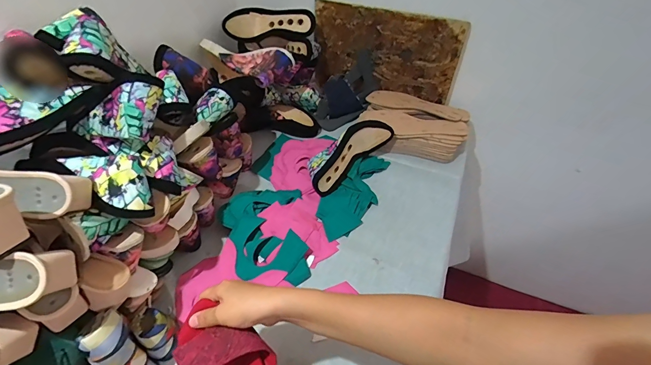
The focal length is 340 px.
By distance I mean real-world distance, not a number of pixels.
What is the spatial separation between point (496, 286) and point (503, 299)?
5.3 cm

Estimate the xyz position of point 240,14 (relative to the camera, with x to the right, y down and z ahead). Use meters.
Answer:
(-0.219, -0.432, 0.872)

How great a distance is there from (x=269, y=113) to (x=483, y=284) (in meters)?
1.13

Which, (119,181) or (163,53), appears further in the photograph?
(163,53)

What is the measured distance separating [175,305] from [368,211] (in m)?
0.40

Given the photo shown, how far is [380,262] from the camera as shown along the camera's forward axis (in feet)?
2.10

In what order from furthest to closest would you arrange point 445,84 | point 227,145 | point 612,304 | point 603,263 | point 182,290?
1. point 612,304
2. point 603,263
3. point 445,84
4. point 227,145
5. point 182,290

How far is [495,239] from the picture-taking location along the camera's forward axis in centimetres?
120.9

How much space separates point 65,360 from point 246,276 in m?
0.27

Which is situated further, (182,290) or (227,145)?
(227,145)

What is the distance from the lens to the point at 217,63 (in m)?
0.83

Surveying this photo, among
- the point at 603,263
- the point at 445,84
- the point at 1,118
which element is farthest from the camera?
the point at 603,263

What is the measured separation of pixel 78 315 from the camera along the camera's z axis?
17.75 inches

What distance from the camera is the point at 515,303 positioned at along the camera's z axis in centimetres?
136.6

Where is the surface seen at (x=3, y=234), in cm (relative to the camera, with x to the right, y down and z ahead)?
(-32.6, 5.3, 34.4)

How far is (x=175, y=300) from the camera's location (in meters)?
0.60

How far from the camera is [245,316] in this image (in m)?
0.37

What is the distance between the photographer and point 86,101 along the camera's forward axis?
526mm

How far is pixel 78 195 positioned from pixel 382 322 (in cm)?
42.7

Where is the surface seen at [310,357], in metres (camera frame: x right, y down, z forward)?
(-0.024, 0.274, 0.529)

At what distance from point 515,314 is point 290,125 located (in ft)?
2.24

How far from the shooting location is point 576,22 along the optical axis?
45.7 centimetres

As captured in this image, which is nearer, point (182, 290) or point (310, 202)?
point (182, 290)
